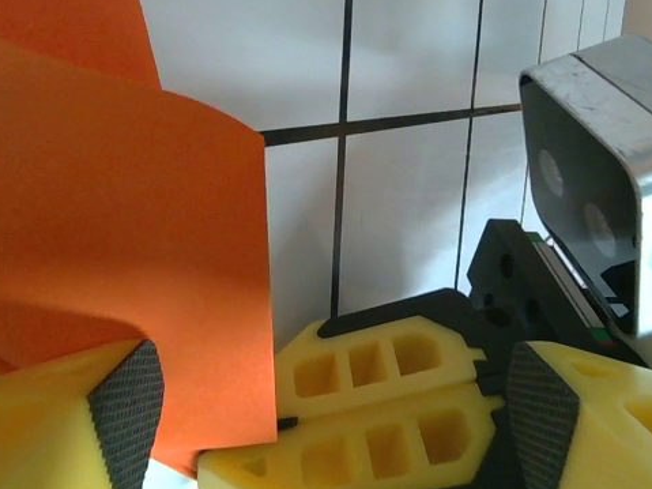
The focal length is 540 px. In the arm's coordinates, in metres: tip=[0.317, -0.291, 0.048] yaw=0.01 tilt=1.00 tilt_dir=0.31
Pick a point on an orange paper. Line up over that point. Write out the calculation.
Orange paper: pixel (79, 207)
Going straight down, the gripper lands at: (260, 337)
Error right in the picture ≈ -0.028 m
Error up in the picture ≈ 0.030 m
Picture right, in the arm's axes = (cos(yaw), sin(yaw)) = (cos(0.01), sin(0.01)) = (1.000, 0.010)
Picture up, in the arm's axes = (-sin(yaw), cos(yaw)) = (-0.010, 1.000)
Move = error right · picture right + error up · picture up = -0.028 · (1.000, 0.010) + 0.030 · (-0.010, 1.000) = (-0.028, 0.030) m
Goal = tip + move = (0.317, -0.291) + (-0.028, 0.030) = (0.289, -0.261) m
Distance to move = √((-0.028)² + 0.030²) = 0.041 m
Already lined up (within 0.02 m)? 0.041 ≥ 0.02, so no
